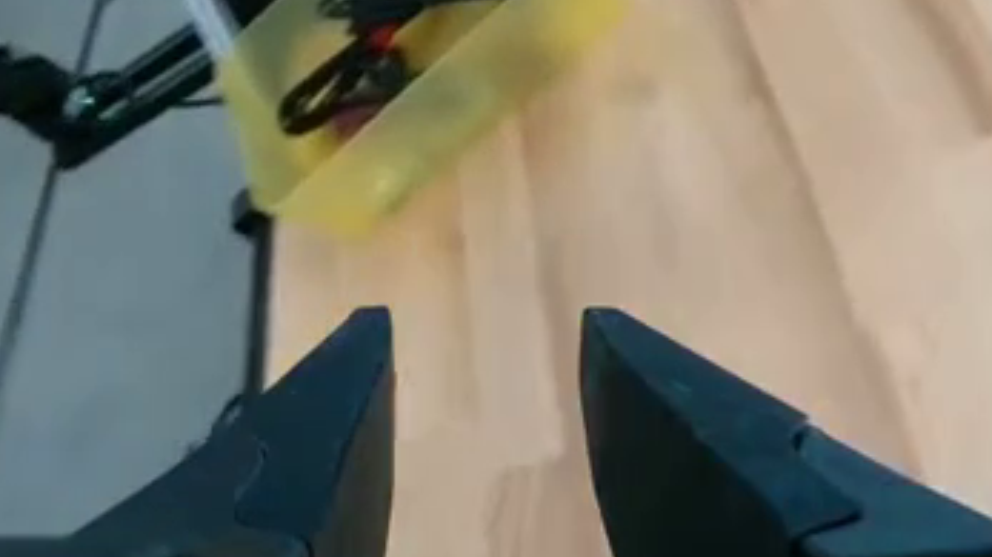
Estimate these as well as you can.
whats the distance to the yellow bin at pixel 333,181 from the gripper fingers
In millimeters, please.
Answer:
447
